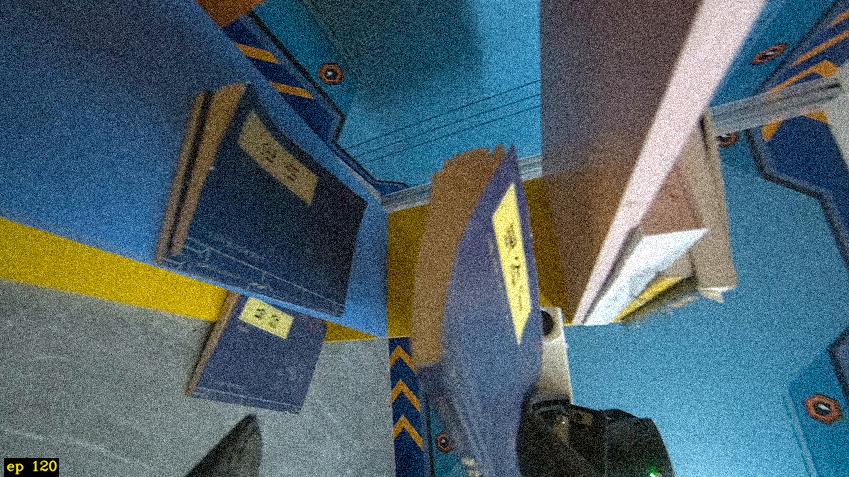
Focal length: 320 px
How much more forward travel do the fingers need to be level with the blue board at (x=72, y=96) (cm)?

Around 13.2 cm

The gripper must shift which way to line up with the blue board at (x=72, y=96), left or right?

Left

